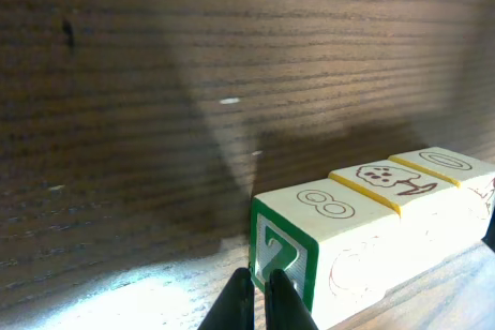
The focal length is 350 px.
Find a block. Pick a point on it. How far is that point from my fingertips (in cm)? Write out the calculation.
Where the fingertips would meet: at (256, 286), depth ≈ 9.5 cm
Block: at (325, 236), depth ≈ 8.3 cm
Ahead = object depth - fingertip depth = 8.3 - 9.5 = -1.2 cm
Right of the fingertips ≈ 1.7 cm
Down from the fingertips ≈ -1.6 cm
Straight-line distance = √(ahead² + right² + down²) = √((-1.2)² + 1.7² + (-1.6)²) = 2.6 cm
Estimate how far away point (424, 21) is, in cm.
12.2
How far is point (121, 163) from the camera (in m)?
0.08
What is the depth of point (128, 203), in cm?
8.3
